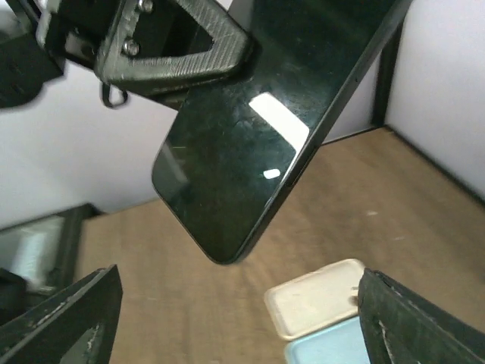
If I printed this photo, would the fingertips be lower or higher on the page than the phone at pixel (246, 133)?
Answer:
lower
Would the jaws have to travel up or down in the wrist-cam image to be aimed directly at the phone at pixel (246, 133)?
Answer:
up
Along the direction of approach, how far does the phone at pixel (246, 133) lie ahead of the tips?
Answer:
1.5 in
